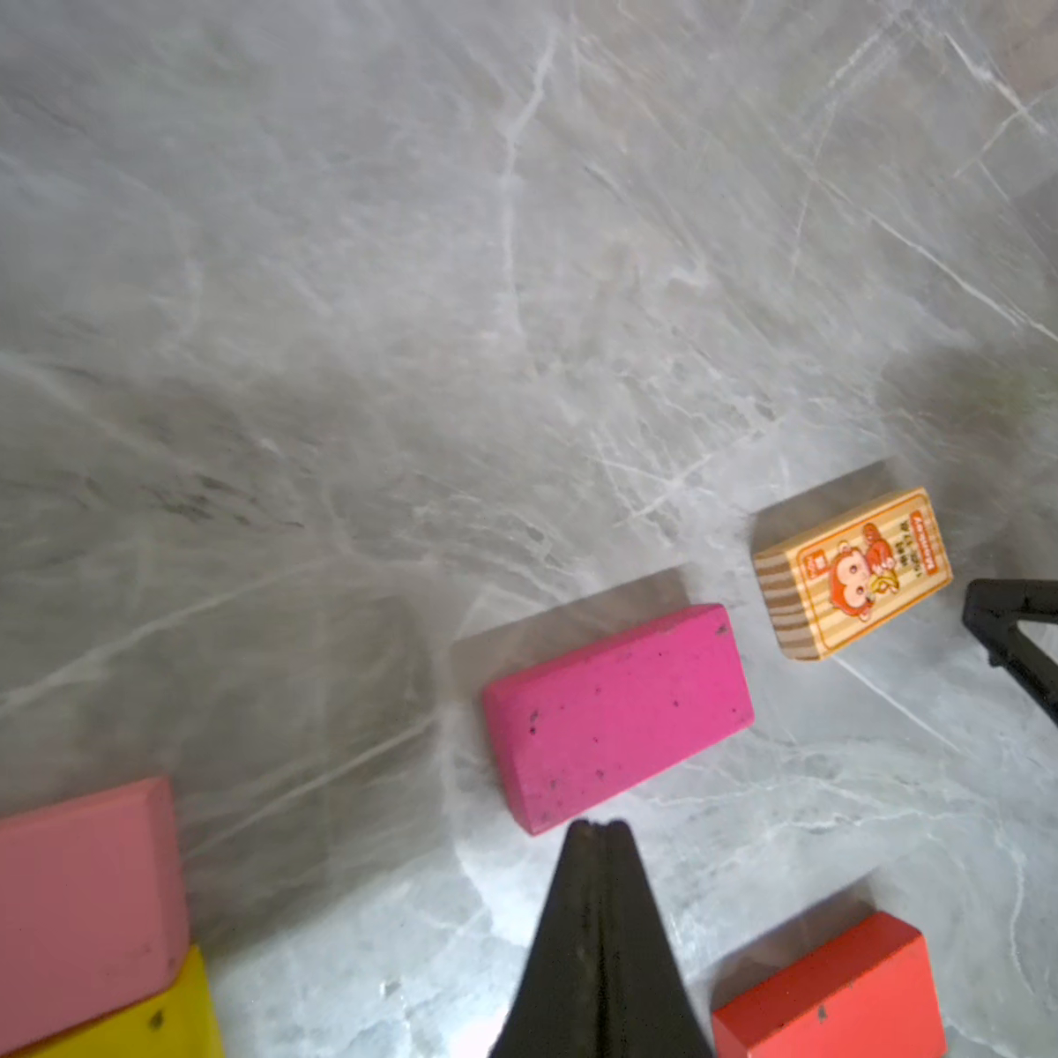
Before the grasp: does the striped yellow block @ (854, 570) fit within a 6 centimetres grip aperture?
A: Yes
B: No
A
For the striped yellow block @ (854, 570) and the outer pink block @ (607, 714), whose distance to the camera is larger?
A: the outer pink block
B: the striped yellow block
B
